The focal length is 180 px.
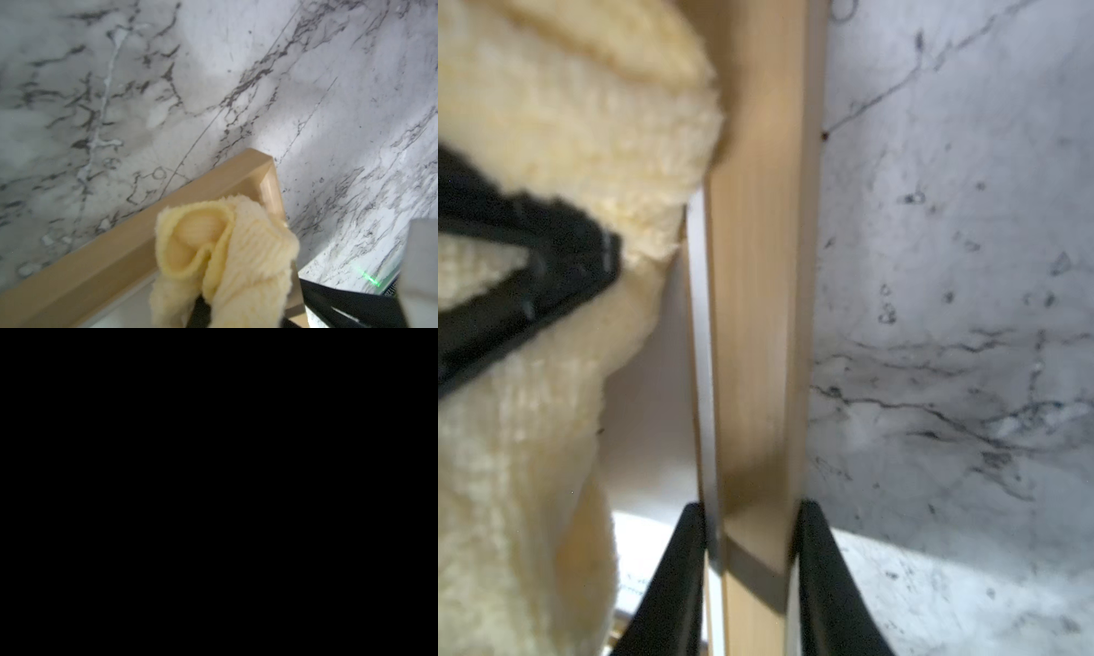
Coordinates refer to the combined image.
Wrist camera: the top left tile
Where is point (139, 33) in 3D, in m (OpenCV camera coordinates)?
(-0.028, -0.042, 0.064)

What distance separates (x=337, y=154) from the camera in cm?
13.1

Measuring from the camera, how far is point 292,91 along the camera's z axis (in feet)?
0.324

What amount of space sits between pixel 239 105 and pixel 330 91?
0.064 meters

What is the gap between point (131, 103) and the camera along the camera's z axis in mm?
69

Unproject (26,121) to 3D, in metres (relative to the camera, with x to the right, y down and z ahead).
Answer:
(-0.061, -0.013, 0.058)

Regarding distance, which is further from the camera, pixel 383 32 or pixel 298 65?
pixel 383 32

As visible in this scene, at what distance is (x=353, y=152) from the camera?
0.139m

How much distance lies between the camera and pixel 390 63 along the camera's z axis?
0.422 ft

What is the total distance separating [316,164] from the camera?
4.89 inches

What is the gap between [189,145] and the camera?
8.4cm

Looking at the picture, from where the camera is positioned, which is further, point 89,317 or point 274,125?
point 274,125

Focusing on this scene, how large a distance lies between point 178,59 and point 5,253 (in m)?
0.091

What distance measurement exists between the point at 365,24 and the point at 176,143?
0.420ft

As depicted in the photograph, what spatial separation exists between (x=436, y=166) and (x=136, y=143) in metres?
0.343

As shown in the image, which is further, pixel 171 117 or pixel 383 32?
pixel 383 32

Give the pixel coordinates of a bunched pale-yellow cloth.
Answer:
(225,255)

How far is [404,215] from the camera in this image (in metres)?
0.226
